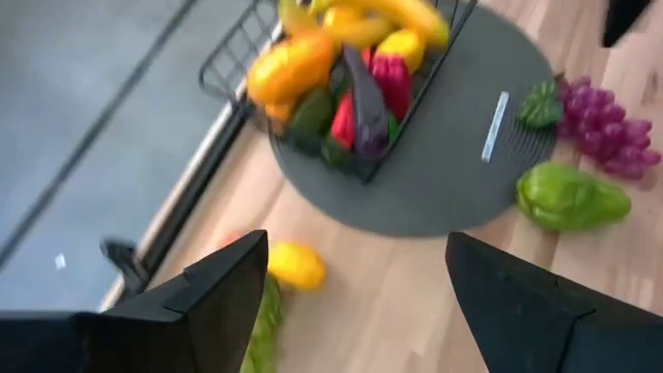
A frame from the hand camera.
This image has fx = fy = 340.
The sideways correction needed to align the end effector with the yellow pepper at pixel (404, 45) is 0.076 metres to the right.
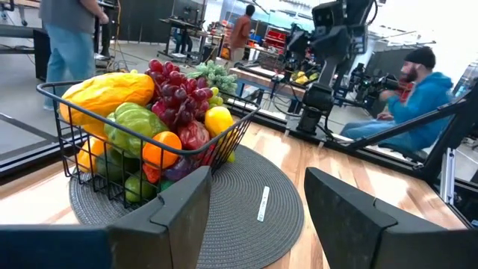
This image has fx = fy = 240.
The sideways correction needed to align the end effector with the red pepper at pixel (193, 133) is 0.072 metres to the left.
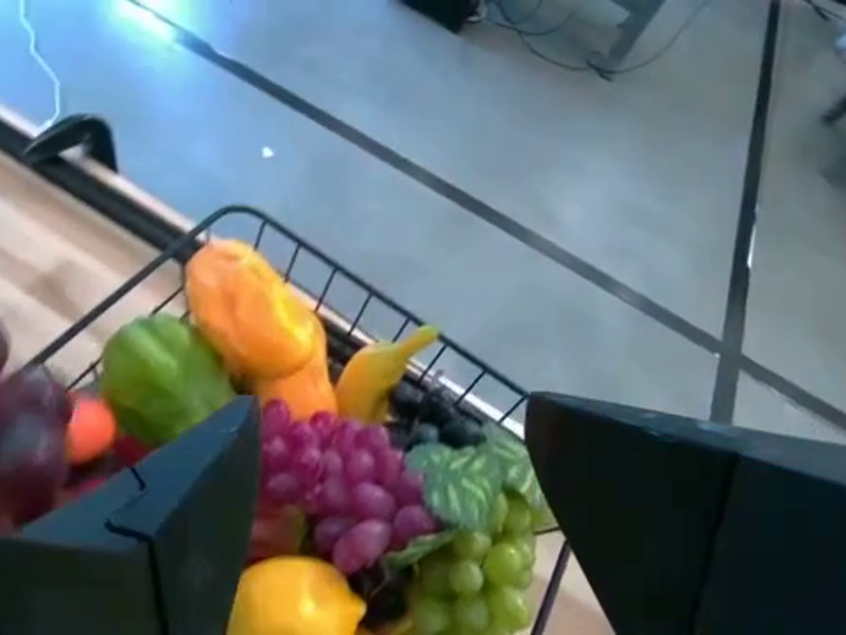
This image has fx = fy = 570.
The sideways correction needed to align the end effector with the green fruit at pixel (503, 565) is 0.067 metres to the right.
